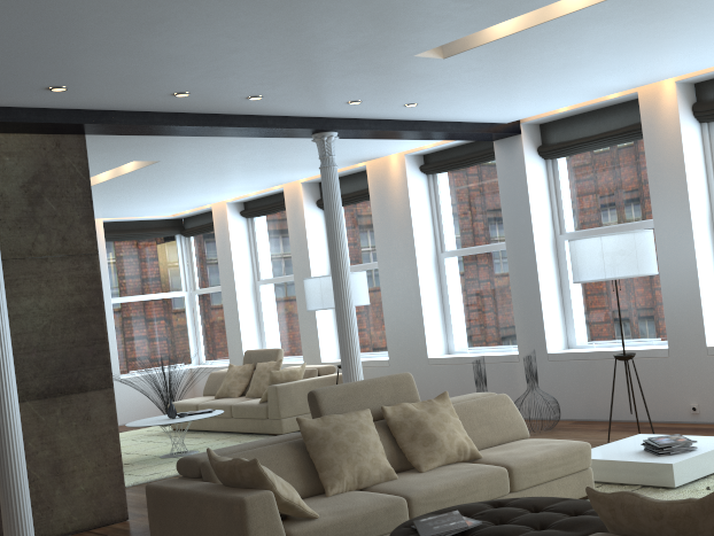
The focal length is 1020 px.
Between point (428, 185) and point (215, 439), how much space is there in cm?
383

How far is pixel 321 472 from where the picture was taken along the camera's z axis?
5.62m

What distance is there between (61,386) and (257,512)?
10.3ft

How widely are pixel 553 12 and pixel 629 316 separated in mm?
4329

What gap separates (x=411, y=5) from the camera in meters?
5.53

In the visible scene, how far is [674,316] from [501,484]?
148 inches

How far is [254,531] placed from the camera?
481 centimetres

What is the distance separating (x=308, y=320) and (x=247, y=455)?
769cm

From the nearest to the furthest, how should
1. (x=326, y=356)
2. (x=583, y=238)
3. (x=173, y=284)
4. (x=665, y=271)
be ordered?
1. (x=583, y=238)
2. (x=665, y=271)
3. (x=326, y=356)
4. (x=173, y=284)

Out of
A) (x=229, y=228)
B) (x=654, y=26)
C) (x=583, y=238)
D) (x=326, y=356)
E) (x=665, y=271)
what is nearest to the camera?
(x=654, y=26)

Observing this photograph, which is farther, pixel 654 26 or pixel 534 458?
pixel 654 26

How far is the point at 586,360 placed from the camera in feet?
31.9

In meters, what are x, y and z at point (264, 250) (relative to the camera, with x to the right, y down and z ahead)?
(-1.31, -0.24, 14.60)

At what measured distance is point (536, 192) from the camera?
10.2 metres

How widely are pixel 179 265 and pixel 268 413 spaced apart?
5.29m

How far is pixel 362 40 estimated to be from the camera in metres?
6.19

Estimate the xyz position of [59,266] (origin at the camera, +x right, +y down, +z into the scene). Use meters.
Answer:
(-2.16, -0.01, 7.55)

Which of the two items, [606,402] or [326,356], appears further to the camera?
[326,356]

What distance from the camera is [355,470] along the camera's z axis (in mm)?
5678

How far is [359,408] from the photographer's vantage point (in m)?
6.15

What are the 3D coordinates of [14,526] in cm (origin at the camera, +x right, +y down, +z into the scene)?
(-226, 171, 688)

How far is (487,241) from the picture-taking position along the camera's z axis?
11154mm

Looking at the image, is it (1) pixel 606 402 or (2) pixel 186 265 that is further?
(2) pixel 186 265
